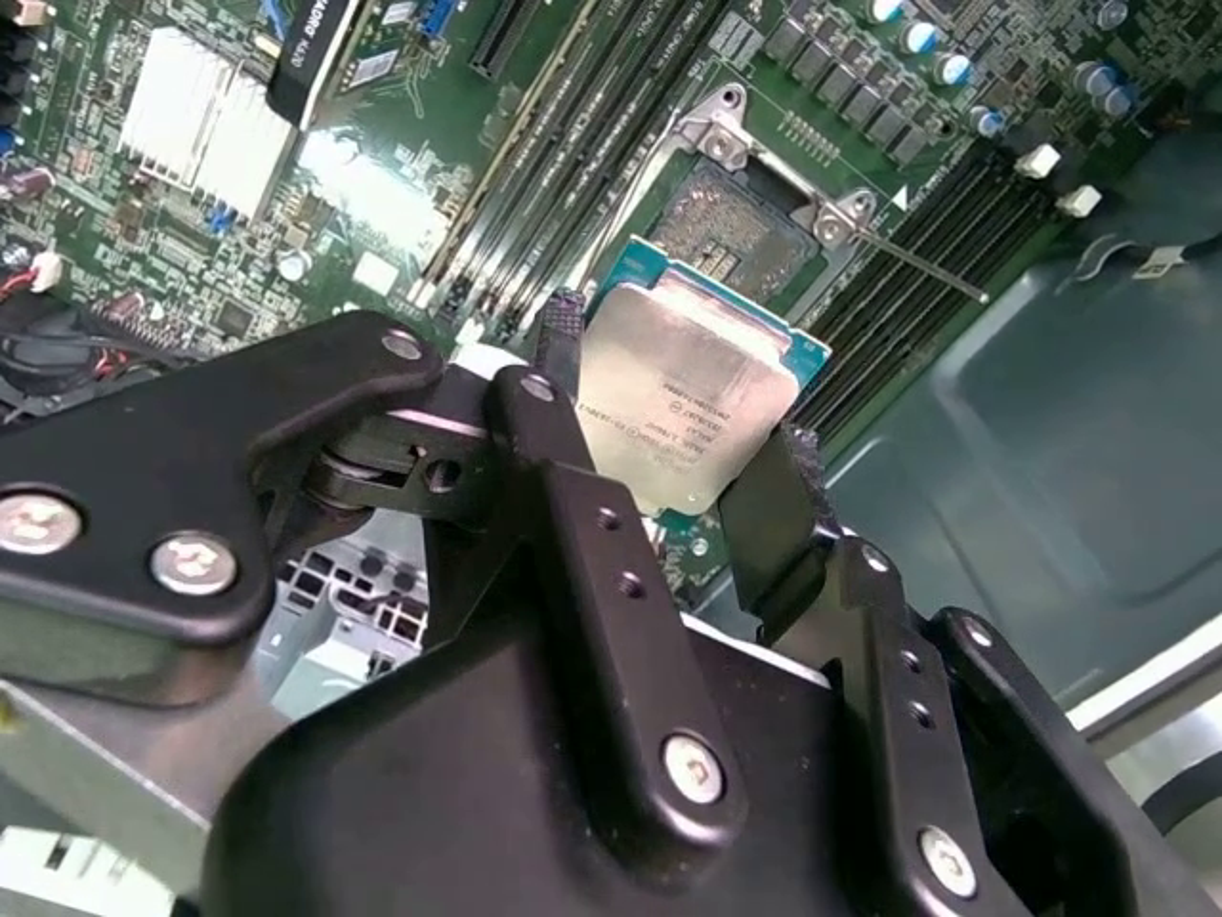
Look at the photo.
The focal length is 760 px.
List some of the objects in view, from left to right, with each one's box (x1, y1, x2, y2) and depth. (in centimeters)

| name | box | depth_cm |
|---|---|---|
| green motherboard | [0, 0, 1222, 353] | 24.2 |
| metal CPU socket | [579, 271, 800, 516] | 14.3 |
| metal CPU socket | [649, 160, 819, 304] | 25.3 |

